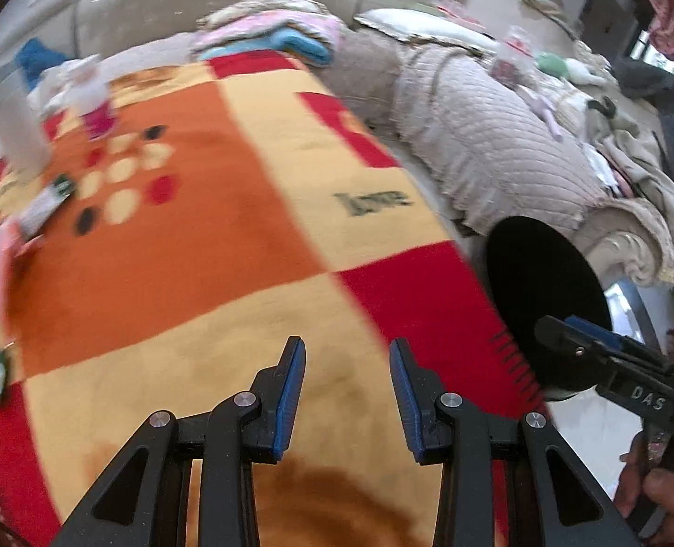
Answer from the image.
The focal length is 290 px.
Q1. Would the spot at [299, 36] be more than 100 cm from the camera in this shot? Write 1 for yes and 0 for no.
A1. 0

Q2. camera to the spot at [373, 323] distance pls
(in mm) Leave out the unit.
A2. 161

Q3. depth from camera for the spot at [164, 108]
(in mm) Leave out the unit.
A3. 262

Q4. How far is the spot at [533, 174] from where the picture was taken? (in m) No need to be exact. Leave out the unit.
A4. 0.58

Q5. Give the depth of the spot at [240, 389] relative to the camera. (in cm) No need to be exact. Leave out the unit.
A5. 13

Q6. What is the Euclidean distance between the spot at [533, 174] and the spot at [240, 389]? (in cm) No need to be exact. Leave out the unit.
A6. 77

